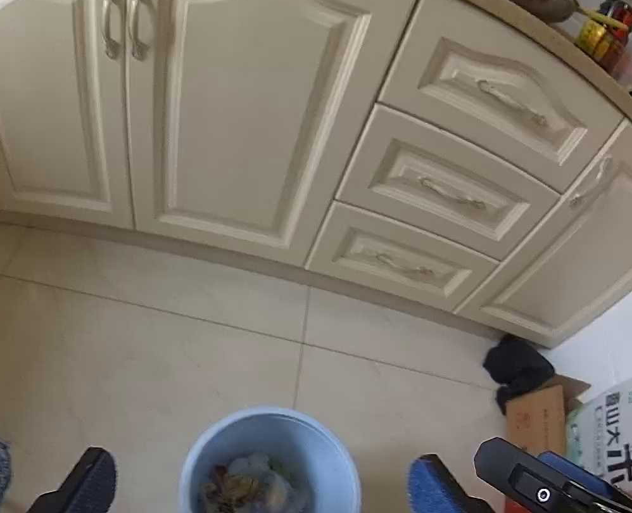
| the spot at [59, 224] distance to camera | 0.766 m |
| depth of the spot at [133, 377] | 0.684 m |
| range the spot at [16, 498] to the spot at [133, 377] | 0.345 m |
